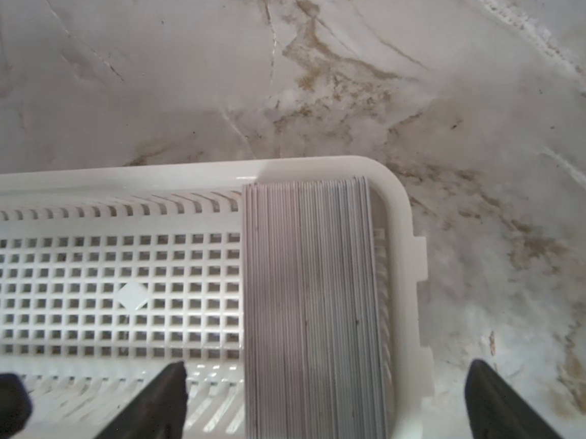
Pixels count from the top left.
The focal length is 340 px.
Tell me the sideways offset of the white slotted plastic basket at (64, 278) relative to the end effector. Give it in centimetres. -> 13.9 cm to the left.
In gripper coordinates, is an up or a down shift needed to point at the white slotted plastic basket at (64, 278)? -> Down.
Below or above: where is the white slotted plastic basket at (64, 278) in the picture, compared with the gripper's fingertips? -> Above.
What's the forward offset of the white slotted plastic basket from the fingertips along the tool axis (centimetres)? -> 7.7 cm.
